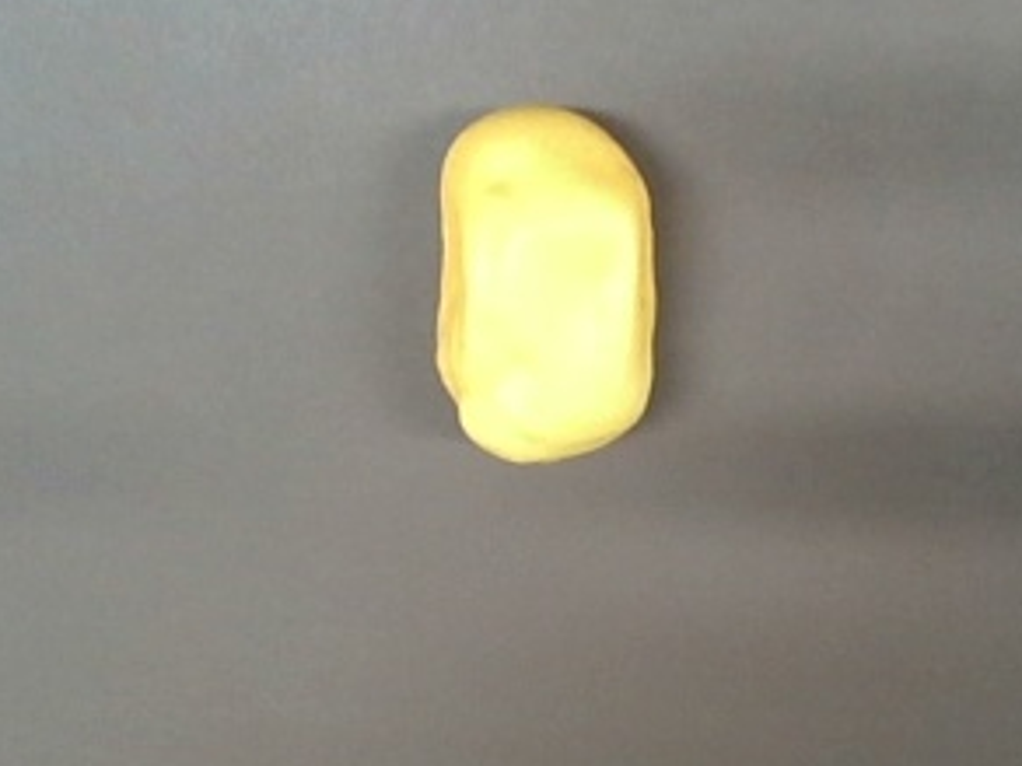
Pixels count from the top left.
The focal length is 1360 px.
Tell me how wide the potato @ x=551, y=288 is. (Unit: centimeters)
5.2 cm
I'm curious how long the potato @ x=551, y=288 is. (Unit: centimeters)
8.8 cm
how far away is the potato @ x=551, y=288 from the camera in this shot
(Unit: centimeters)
31.7 cm
